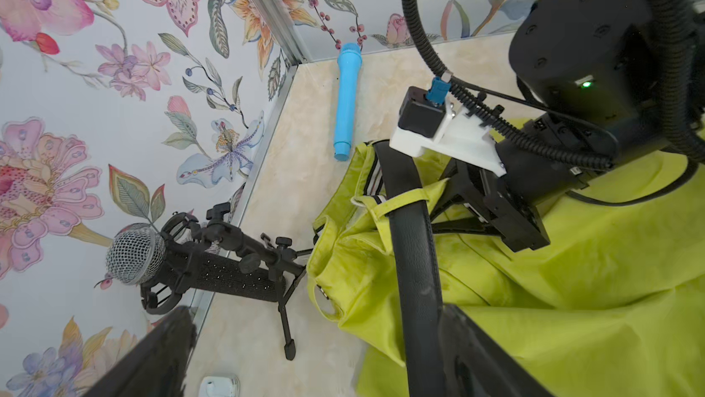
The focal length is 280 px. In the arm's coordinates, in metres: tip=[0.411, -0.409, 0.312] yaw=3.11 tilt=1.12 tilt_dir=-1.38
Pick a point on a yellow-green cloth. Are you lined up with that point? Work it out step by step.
Yellow-green cloth: at (632, 335)
Going straight down, the gripper lands at: (404, 347)
Gap right in the picture ≈ 0.145 m
Gap up in the picture ≈ 0.005 m
Picture right, in the arm's axes = (cos(yaw), sin(yaw)) = (cos(3.11), sin(3.11)) = (-1.000, 0.032)
Picture up, in the arm's axes = (-sin(yaw), cos(yaw)) = (-0.032, -1.000)
Move = gap right · picture right + gap up · picture up = 0.145 · (-1.000, 0.032) + 0.005 · (-0.032, -1.000) = (-0.145, 0.000) m
New position = tip + move = (0.411, -0.409) + (-0.145, 0.000) = (0.266, -0.409) m
Distance to move = √((-0.145)² + 0.000²) = 0.145 m
Lined up (within 0.02 m)? 0.145 ≥ 0.02, so no
